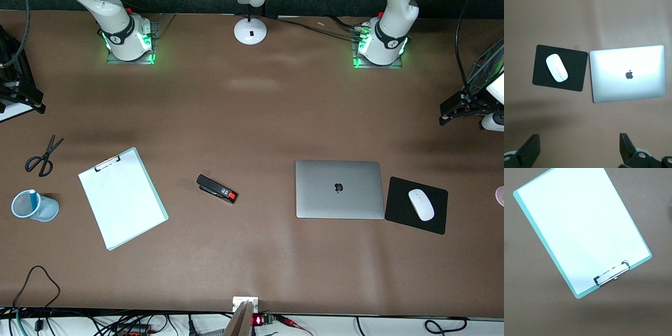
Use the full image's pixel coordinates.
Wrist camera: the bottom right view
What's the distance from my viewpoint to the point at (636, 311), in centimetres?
56.6 centimetres
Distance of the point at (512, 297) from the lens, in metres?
0.599 metres
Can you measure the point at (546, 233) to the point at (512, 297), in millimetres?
189 millimetres
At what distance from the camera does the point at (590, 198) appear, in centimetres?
55.8 centimetres
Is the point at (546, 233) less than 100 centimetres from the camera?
yes
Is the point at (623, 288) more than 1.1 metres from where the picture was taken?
no
